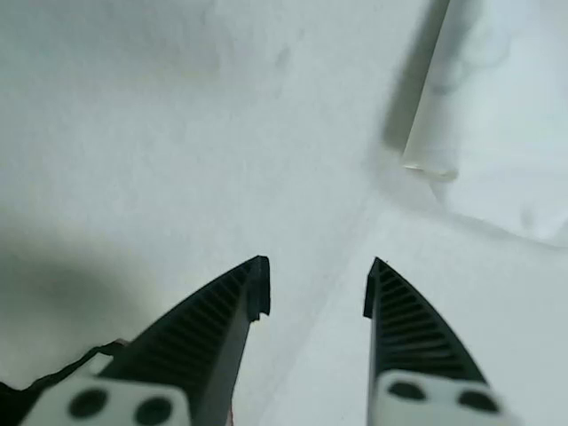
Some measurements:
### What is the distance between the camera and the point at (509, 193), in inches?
About 7.9 inches.

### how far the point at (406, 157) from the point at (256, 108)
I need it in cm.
About 8.1 centimetres.

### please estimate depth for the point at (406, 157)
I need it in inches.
About 8.0 inches.

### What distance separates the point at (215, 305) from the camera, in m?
About 0.107 metres.

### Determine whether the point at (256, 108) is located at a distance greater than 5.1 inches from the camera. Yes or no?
Yes.

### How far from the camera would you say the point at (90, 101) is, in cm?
About 20.2 centimetres.

